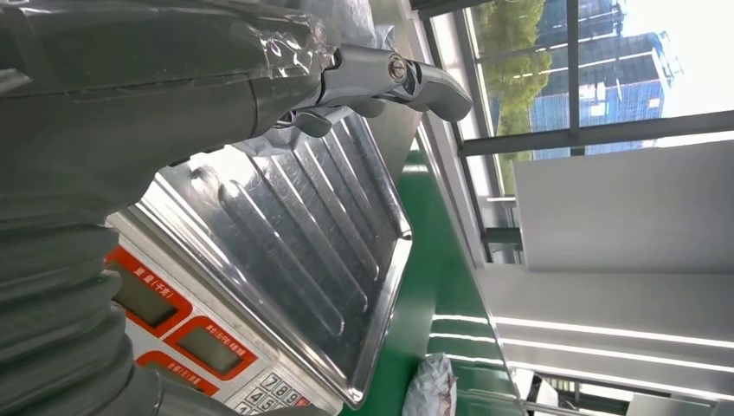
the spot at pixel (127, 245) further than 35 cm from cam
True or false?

False.

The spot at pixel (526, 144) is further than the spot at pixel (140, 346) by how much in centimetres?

256.5 cm.

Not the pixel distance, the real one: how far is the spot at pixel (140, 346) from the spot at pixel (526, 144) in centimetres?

294.3 cm.

